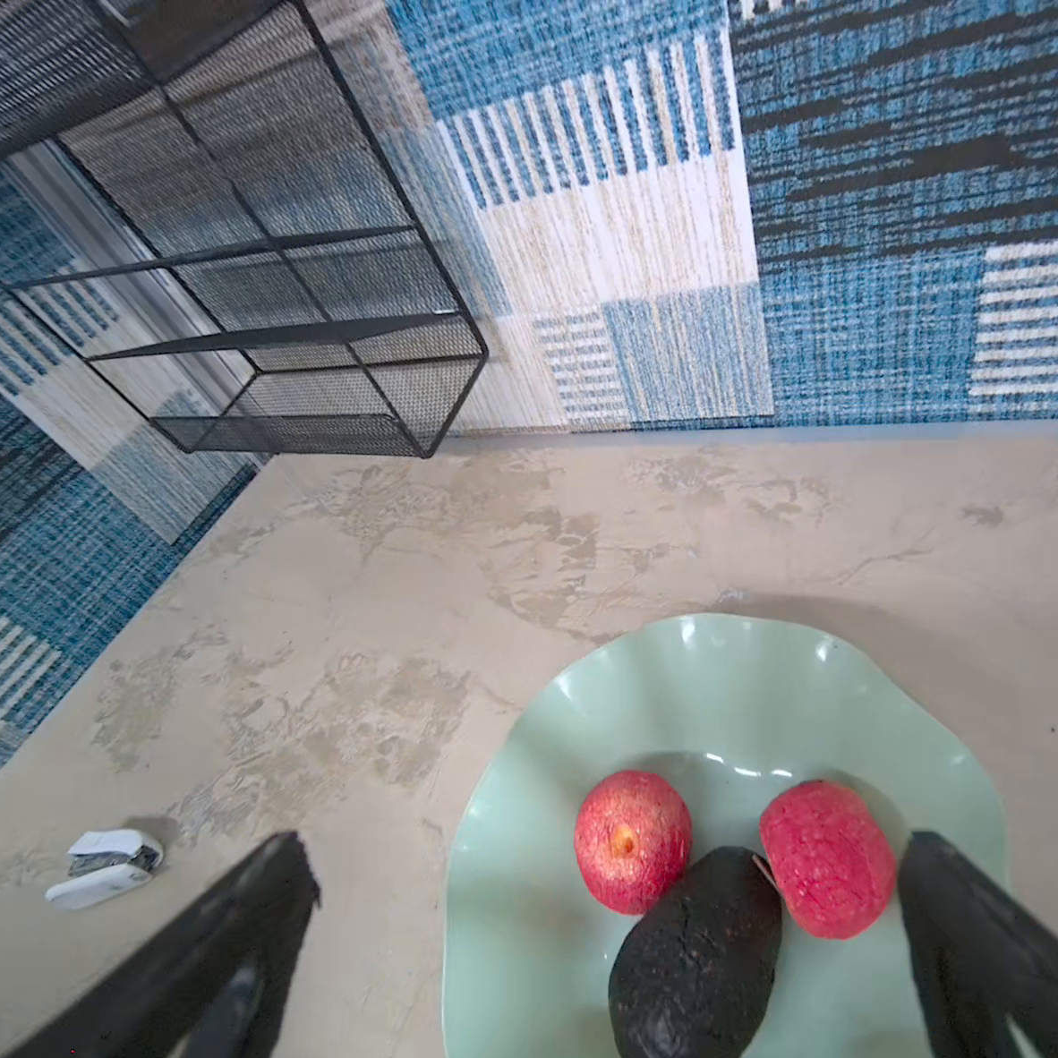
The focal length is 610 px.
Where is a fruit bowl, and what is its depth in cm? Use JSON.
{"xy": [742, 706], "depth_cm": 31.3}
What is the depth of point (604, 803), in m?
0.278
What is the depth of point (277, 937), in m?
0.087
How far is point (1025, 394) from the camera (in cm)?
43.3
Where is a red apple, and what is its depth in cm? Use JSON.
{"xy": [635, 822], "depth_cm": 27.0}
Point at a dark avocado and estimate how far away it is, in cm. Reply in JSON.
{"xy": [695, 964], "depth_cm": 22.2}
